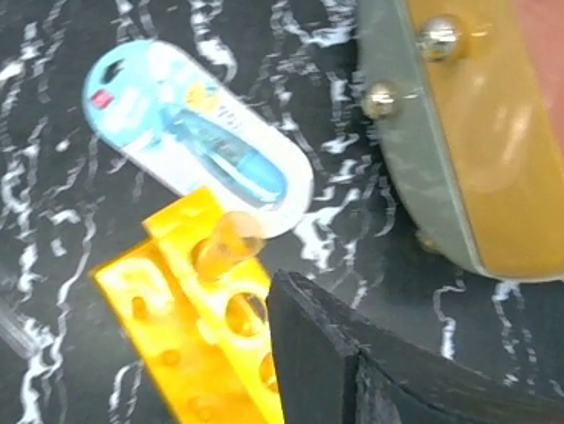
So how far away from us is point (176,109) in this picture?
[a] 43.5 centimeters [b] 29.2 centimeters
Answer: a
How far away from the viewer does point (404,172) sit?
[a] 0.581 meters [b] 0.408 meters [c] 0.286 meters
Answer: b
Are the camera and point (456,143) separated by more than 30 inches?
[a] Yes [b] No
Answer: b
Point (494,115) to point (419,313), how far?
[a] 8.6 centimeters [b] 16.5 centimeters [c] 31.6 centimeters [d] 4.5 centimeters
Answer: b
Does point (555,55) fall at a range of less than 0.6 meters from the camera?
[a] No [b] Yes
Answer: b
